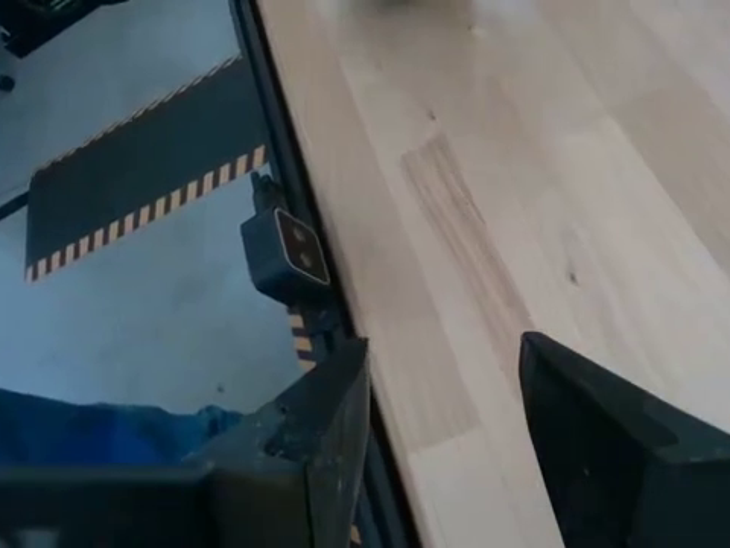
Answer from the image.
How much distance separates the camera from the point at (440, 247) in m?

Estimated at 0.299 meters.

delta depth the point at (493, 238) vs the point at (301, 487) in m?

Around 0.231 meters, I think.

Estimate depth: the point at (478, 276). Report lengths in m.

0.282 meters, roughly.

